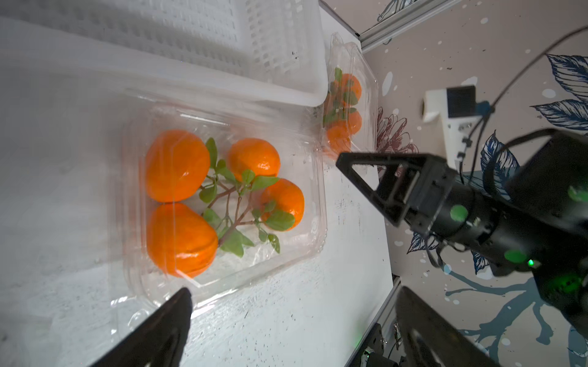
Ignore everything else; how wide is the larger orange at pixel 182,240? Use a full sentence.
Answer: The span of the larger orange at pixel 182,240 from edge to edge is 60 millimetres.
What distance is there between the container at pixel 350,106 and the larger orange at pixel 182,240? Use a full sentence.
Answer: Measured point to point, the container at pixel 350,106 and the larger orange at pixel 182,240 are 362 millimetres apart.
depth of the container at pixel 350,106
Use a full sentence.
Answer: The container at pixel 350,106 has a depth from the camera of 405 millimetres.
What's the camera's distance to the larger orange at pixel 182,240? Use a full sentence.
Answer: The camera is separated from the larger orange at pixel 182,240 by 159 millimetres.
